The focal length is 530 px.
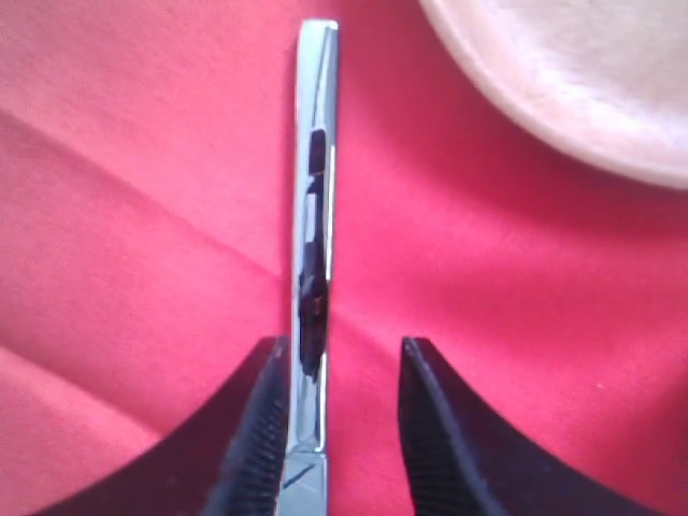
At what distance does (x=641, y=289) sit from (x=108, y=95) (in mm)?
141

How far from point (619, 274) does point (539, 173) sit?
3.3cm

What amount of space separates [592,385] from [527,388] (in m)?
0.02

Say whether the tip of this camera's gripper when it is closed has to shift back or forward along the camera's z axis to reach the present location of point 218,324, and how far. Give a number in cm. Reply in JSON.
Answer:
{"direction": "forward", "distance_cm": 2.1}

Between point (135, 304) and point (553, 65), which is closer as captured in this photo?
point (553, 65)

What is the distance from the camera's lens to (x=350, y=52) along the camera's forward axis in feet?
0.42

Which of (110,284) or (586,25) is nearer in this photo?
(586,25)

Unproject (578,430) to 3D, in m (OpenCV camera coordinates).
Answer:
(0.062, 0.051, 0.140)

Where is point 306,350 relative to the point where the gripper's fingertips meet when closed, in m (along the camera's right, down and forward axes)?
(-0.011, -0.002, 0.015)

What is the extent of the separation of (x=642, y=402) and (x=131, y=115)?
14.9 cm

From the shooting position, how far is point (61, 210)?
137 millimetres

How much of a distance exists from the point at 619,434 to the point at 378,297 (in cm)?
7.2

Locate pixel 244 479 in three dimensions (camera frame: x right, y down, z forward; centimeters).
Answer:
(-1.3, 3.3, 7.1)

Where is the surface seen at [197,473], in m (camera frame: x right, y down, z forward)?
(-0.018, 0.030, 0.067)

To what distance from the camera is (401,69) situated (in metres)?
0.13

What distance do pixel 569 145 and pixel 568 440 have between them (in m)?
0.08

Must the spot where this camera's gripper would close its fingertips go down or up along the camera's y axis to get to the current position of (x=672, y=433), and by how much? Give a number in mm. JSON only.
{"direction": "down", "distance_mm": 20}

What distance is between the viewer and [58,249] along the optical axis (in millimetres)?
139

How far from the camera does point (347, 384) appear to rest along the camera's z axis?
14.2cm

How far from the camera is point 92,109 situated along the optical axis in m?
0.13

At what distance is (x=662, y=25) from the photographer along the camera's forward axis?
0.12 metres

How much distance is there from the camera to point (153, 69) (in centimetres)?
13.1

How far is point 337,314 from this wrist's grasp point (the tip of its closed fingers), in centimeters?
2.3

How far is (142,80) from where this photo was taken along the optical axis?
0.13 metres
